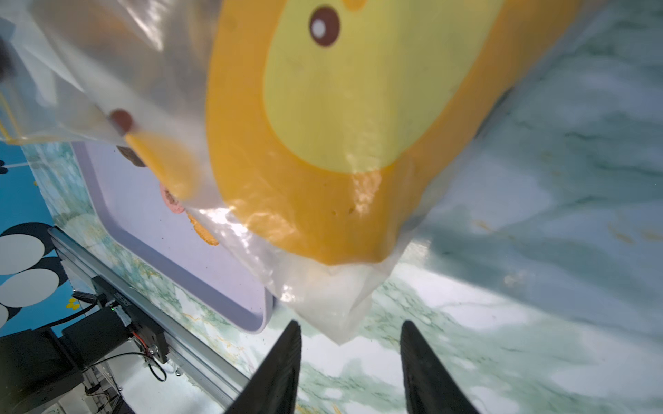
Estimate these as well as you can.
**Going by the picture from the wrist, should the gripper shift up or shift down to point at the ziploc bag at (307, 111)?
(a) down (b) up**
b

**Is it a move to the right to line the TCP up with the ziploc bag at (307, 111)?
(a) No (b) Yes**
a

